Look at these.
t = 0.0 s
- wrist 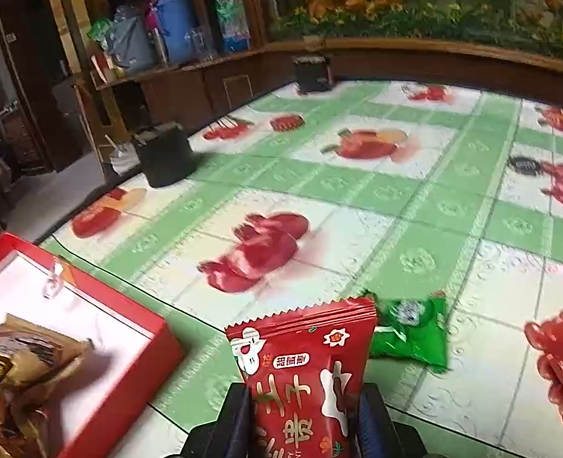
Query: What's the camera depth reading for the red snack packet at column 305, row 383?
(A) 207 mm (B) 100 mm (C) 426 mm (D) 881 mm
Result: B
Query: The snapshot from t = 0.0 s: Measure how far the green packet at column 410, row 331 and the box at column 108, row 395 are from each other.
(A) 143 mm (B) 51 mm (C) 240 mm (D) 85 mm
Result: A
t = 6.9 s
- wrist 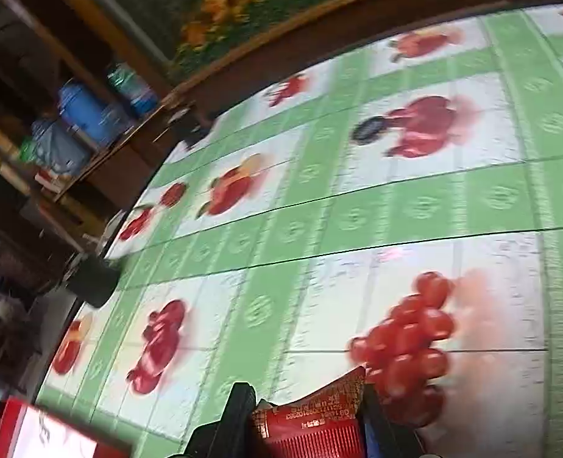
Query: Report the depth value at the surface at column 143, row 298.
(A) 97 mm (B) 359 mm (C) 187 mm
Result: B
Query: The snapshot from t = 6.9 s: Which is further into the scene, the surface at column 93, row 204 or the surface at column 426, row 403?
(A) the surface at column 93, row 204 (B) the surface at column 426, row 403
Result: A
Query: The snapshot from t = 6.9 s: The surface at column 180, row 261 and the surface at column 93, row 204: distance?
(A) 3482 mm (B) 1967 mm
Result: B
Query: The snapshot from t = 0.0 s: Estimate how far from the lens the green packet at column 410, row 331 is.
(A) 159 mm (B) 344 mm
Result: A
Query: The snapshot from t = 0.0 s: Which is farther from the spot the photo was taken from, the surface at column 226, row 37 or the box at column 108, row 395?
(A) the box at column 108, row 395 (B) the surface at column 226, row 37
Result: B
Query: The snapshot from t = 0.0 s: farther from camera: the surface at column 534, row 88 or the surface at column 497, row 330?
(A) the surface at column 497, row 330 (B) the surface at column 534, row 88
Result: B
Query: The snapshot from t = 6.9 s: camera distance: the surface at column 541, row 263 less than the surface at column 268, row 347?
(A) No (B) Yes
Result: B
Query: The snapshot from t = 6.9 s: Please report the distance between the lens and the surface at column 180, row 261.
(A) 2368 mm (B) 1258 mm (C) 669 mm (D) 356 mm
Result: D
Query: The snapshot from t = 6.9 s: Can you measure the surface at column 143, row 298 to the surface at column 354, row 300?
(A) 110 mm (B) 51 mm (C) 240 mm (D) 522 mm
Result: C
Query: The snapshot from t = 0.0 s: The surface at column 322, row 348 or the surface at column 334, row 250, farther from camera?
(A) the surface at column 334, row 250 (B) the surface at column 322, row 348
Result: A
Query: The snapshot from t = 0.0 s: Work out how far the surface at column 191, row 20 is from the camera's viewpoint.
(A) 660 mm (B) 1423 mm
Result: B
